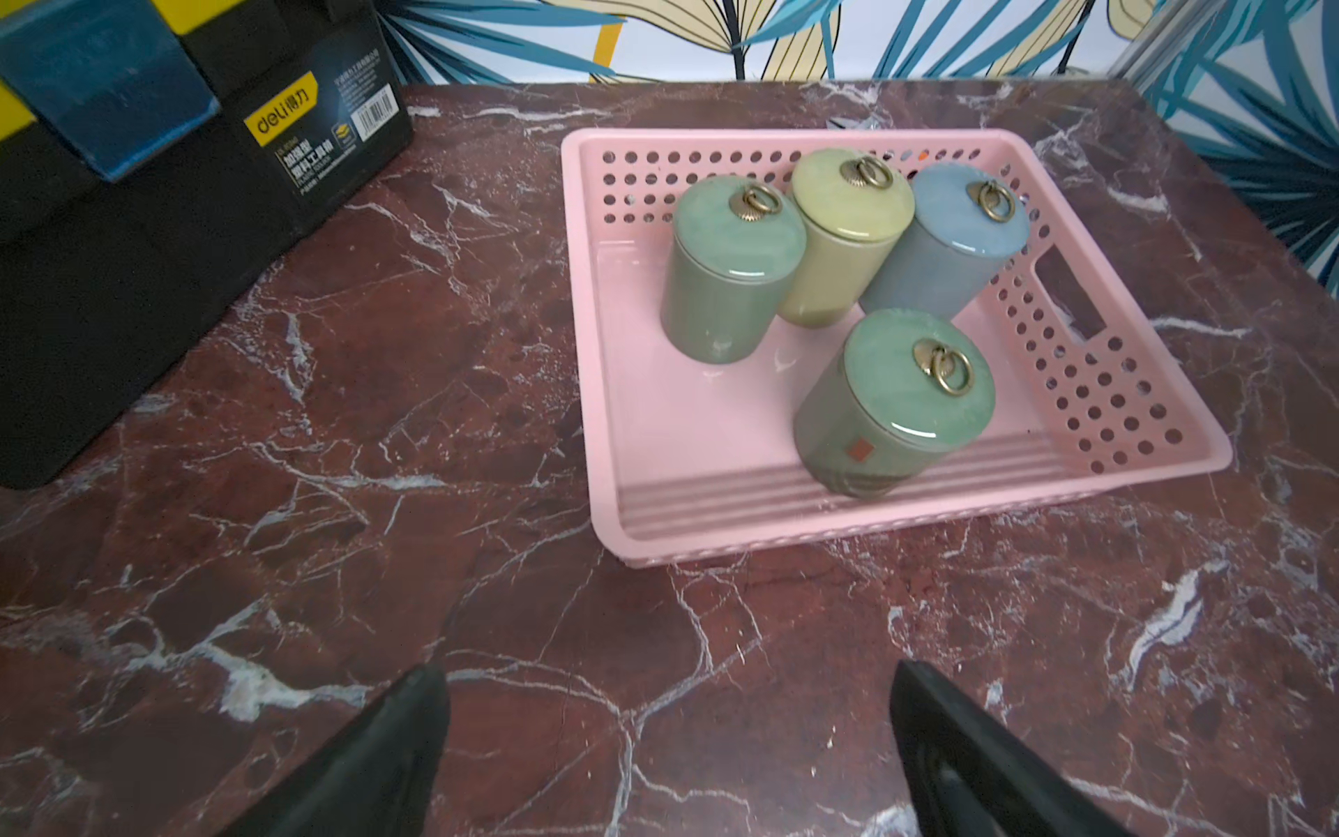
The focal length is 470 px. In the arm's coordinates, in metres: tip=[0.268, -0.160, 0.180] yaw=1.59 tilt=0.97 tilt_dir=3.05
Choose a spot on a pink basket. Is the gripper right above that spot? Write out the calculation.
Pink basket: pixel (704, 486)
Where the gripper would land: (619, 683)
Gap right in the picture ~ 0.048 m
Gap up in the picture ~ 0.102 m
Picture right, in the arm's axes = (cos(yaw), sin(yaw)) = (cos(1.59), sin(1.59)) = (-0.019, 1.000)
Picture up, in the arm's axes = (-sin(yaw), cos(yaw)) = (-1.000, -0.019)
Move = gap right * picture right + gap up * picture up = 0.048 * (-0.019, 1.000) + 0.102 * (-1.000, -0.019) = (-0.103, 0.046) m
Goal = tip + move = (0.268, -0.160) + (-0.103, 0.046) = (0.165, -0.114) m
Length of the move = sqrt((-0.103)**2 + 0.046**2) = 0.113 m
Lined up (within 0.02 m)? 0.113 >= 0.02, so no
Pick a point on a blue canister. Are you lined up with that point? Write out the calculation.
Blue canister: pixel (964, 234)
Where the gripper would land: (619, 683)
Gap right in the picture ~ 0.196 m
Gap up in the picture ~ 0.228 m
Picture right, in the arm's axes = (cos(yaw), sin(yaw)) = (cos(1.59), sin(1.59)) = (-0.019, 1.000)
Picture up, in the arm's axes = (-sin(yaw), cos(yaw)) = (-1.000, -0.019)
Move = gap right * picture right + gap up * picture up = 0.196 * (-0.019, 1.000) + 0.228 * (-1.000, -0.019) = (-0.232, 0.192) m
Goal = tip + move = (0.268, -0.160) + (-0.232, 0.192) = (0.036, 0.032) m
Length of the move = sqrt((-0.232)**2 + 0.192**2) = 0.301 m
Lined up (within 0.02 m)? 0.301 >= 0.02, so no
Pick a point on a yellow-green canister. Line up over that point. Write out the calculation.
Yellow-green canister: pixel (853, 196)
Where the gripper would land: (619, 683)
Gap right in the picture ~ 0.124 m
Gap up in the picture ~ 0.243 m
Picture right, in the arm's axes = (cos(yaw), sin(yaw)) = (cos(1.59), sin(1.59)) = (-0.019, 1.000)
Picture up, in the arm's axes = (-sin(yaw), cos(yaw)) = (-1.000, -0.019)
Move = gap right * picture right + gap up * picture up = 0.124 * (-0.019, 1.000) + 0.243 * (-1.000, -0.019) = (-0.245, 0.119) m
Goal = tip + move = (0.268, -0.160) + (-0.245, 0.119) = (0.023, -0.041) m
Length of the move = sqrt((-0.245)**2 + 0.119**2) = 0.272 m
Lined up already (within 0.02 m)? 0.272 >= 0.02, so no
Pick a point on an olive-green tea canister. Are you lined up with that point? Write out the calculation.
Olive-green tea canister: pixel (899, 402)
Where the gripper would land: (619, 683)
Gap right in the picture ~ 0.126 m
Gap up in the picture ~ 0.114 m
Picture right, in the arm's axes = (cos(yaw), sin(yaw)) = (cos(1.59), sin(1.59)) = (-0.019, 1.000)
Picture up, in the arm's axes = (-sin(yaw), cos(yaw)) = (-1.000, -0.019)
Move = gap right * picture right + gap up * picture up = 0.126 * (-0.019, 1.000) + 0.114 * (-1.000, -0.019) = (-0.116, 0.124) m
Goal = tip + move = (0.268, -0.160) + (-0.116, 0.124) = (0.152, -0.036) m
Length of the move = sqrt((-0.116)**2 + 0.124**2) = 0.170 m
Lined up (within 0.02 m)? 0.170 >= 0.02, so no
